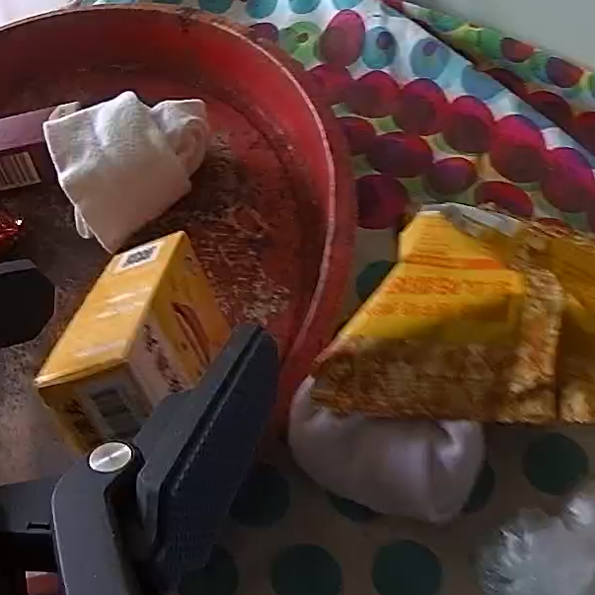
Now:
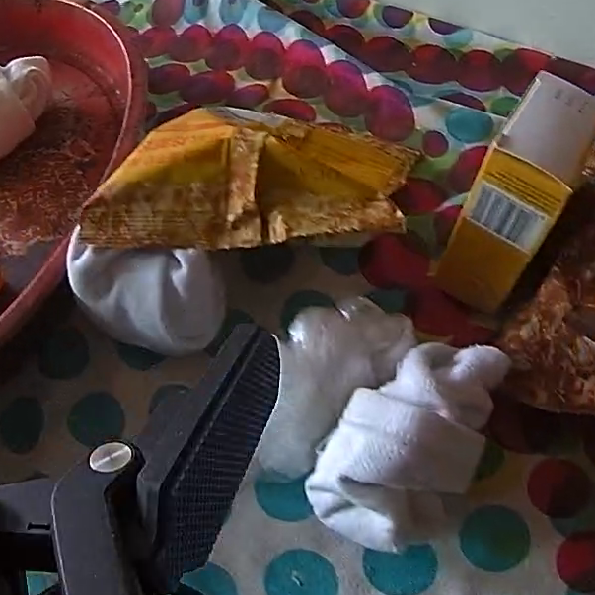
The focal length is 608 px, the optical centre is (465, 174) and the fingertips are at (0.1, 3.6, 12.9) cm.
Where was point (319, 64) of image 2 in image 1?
[538, 147]
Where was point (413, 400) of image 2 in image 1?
out of view
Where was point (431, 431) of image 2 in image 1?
out of view
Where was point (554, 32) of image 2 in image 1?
out of view
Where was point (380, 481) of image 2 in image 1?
out of view
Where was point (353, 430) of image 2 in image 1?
out of view
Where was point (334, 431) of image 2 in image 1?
out of view
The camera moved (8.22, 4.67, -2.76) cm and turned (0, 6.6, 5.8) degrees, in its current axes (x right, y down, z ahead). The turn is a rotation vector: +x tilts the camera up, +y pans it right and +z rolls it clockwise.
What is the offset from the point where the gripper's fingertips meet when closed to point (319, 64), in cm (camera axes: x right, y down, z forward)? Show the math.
Same point in image 1: (538, 147)
Lens distortion: small
Without the rotation = (538, 147) rotated by (0, -6.6, -5.8) degrees = (465, 144)
Disparity in x = 465 - 319 = 146 px
Pixels from centre = 465 - 465 = 0 px
Depth = (focal length * move right - pixels from centre * move ahead) / disparity = (608 * 8.22 - 0 * (-2.76)) / 146 = (4997.76 - 0) / 146 = 4997.76 / 146 = 34.2 cm
Right of the camera: about -8.5 cm
Down from the camera: about -6.4 cm
Offset = (right, down, depth) - fingertips = (-8.5, -6.4, 34.2) - (0.1, 3.6, 12.9) = (-8.6, -10.0, 21.3) cm
Would closing now pinch that exact spot? no
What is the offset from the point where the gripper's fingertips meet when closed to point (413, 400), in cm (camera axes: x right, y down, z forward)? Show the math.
Same point in image 1: out of view, so can't triangulate
Depth: about 17.1 cm
Right of the camera: about -1.5 cm
Down from the camera: about 6.7 cm
Offset = (right, down, depth) - fingertips = (-1.5, 6.7, 17.1) - (0.1, 3.6, 12.9) = (-1.6, 3.1, 4.2) cm
Would closing now pinch that exact spot? no
